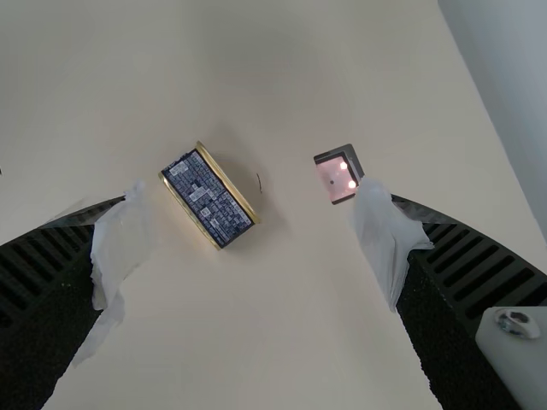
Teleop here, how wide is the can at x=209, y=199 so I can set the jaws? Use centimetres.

5 centimetres.

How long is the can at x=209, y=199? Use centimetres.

9 centimetres.

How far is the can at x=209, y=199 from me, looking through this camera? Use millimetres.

316 millimetres.

